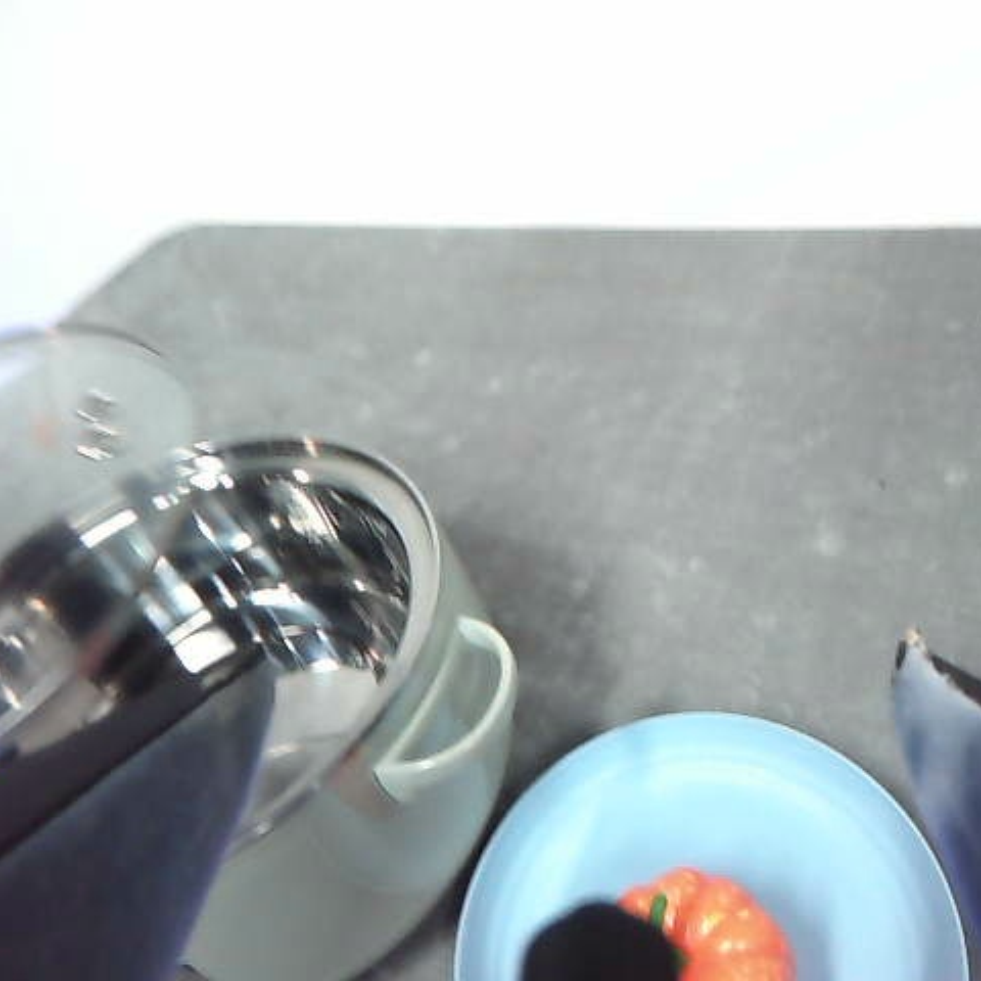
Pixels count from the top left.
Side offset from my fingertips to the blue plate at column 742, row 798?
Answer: 7.3 cm right.
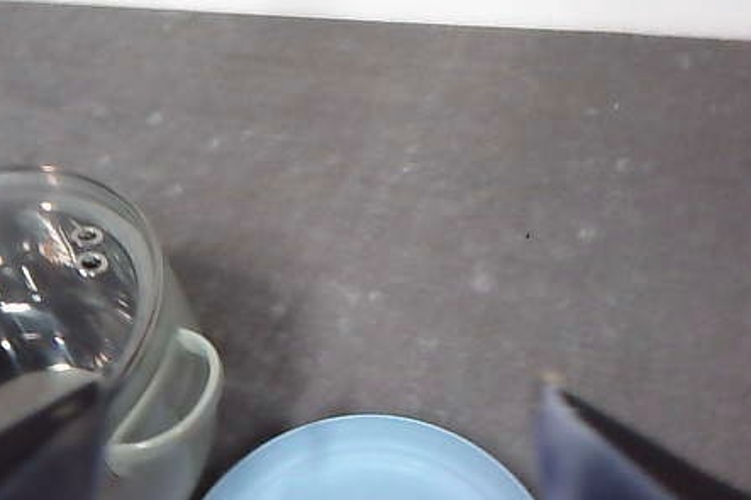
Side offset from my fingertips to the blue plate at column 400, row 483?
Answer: 4.5 cm right.
